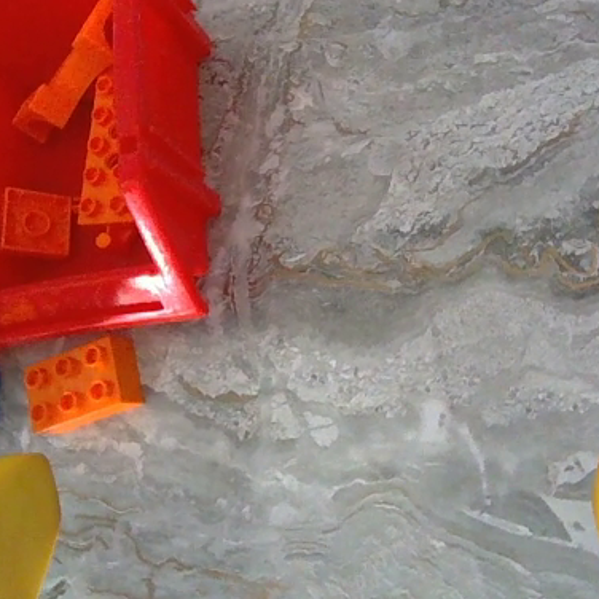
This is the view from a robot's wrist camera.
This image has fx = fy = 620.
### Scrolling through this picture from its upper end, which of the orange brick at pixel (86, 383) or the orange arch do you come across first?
the orange arch

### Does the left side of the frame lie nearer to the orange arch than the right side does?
yes

